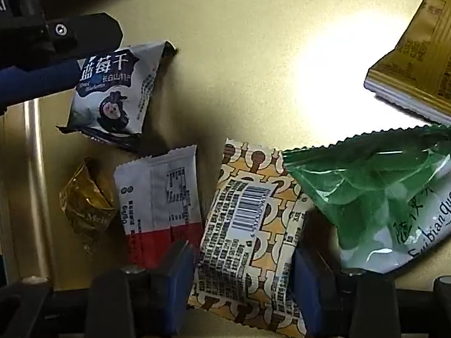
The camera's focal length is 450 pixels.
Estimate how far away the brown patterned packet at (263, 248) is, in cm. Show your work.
Actual size ≈ 5.4 cm
Opposite edges: (247, 325), (282, 163)
Size in pixels = √((282 - 247)² + (325 - 163)²) = 166 px
Distance = focal length · actual size / size in pixels = 450 · 5.4 / 166 = 14.6 cm
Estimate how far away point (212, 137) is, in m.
0.21
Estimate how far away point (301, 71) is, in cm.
19.7
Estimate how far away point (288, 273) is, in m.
0.13
